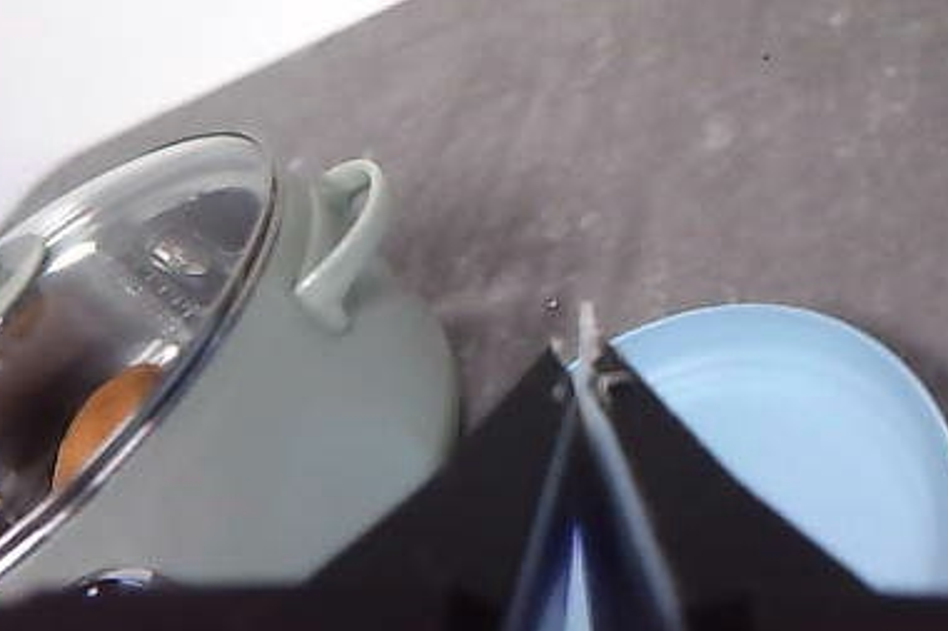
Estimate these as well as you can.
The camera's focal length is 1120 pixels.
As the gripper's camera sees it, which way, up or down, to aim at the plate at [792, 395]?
down
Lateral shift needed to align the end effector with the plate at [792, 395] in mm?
right: 74 millimetres
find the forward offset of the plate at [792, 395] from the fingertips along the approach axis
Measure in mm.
~218 millimetres
